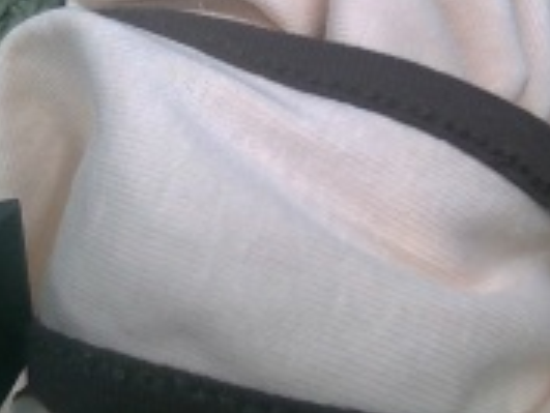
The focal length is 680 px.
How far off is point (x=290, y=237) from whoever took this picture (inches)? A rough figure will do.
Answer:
Looks like 3 inches.
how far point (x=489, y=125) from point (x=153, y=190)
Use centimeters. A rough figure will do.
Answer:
That's roughly 4 centimeters.
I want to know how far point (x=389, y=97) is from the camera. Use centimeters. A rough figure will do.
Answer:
It's roughly 7 centimeters from the lens.
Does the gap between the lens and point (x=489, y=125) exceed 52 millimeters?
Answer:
yes
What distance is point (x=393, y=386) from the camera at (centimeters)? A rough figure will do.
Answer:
Looks like 7 centimeters.
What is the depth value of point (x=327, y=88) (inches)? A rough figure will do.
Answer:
Approximately 3 inches.
